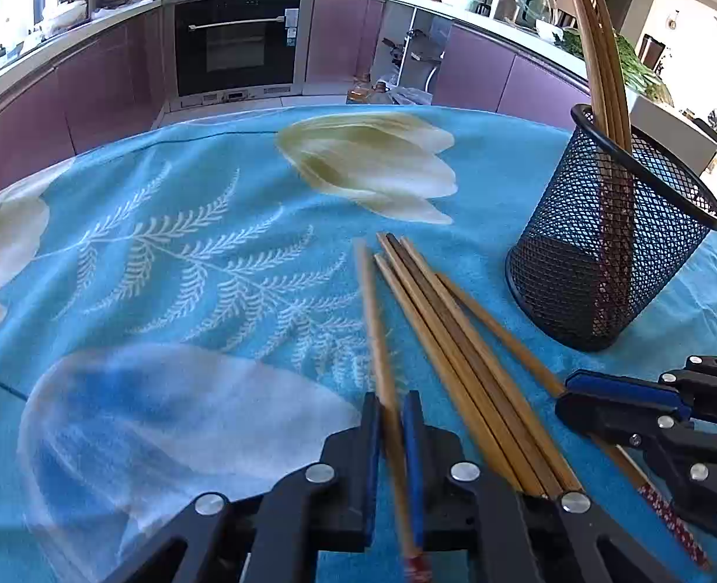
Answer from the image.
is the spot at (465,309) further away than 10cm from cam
Yes.
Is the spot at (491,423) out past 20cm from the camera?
No.
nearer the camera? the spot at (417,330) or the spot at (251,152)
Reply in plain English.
The spot at (417,330) is nearer.
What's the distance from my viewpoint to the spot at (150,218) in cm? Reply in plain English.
Close to 16.6cm.
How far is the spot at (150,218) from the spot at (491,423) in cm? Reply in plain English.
I get 18.8cm.
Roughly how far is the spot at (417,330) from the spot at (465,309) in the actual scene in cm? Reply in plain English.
The distance is about 2.8cm.
